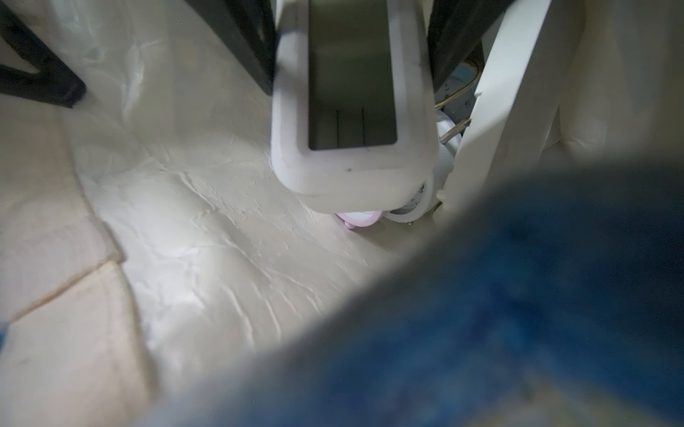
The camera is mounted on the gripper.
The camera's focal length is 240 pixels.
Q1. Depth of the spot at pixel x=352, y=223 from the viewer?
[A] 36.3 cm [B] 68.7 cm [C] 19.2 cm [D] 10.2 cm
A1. [C] 19.2 cm

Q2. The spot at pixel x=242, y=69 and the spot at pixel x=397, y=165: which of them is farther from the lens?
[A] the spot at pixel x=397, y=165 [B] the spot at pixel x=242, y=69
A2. [B] the spot at pixel x=242, y=69

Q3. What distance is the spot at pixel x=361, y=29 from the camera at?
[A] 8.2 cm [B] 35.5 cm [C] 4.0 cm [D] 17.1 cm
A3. [A] 8.2 cm

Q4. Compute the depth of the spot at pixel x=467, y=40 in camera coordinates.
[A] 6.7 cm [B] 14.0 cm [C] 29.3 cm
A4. [A] 6.7 cm

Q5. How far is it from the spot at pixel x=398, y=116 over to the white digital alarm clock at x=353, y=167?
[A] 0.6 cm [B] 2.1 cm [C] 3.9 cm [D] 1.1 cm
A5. [B] 2.1 cm

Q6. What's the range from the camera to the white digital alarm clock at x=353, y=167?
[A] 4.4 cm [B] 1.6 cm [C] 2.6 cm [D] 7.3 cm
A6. [D] 7.3 cm

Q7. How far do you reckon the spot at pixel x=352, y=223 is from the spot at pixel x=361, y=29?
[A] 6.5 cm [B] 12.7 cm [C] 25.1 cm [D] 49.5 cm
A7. [B] 12.7 cm

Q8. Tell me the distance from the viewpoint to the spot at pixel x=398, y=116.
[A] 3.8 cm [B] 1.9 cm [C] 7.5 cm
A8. [C] 7.5 cm

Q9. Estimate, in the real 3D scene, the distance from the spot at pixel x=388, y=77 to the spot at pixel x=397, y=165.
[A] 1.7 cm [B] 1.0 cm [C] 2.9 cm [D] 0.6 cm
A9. [C] 2.9 cm

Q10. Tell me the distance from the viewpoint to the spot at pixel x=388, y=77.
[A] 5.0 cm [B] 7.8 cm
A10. [B] 7.8 cm

